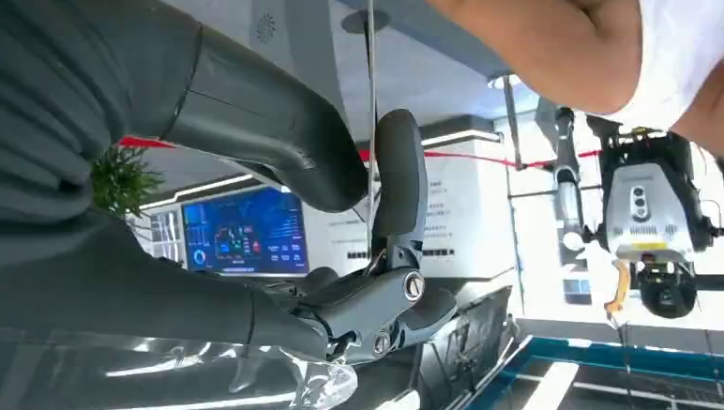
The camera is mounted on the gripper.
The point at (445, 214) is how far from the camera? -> 565.6 centimeters.
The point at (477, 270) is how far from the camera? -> 545.9 centimeters.
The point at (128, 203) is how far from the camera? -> 260.2 centimeters.
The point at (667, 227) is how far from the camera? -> 146.7 centimeters.
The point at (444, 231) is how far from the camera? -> 568.0 centimeters.
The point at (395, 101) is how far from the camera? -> 436.5 centimeters.
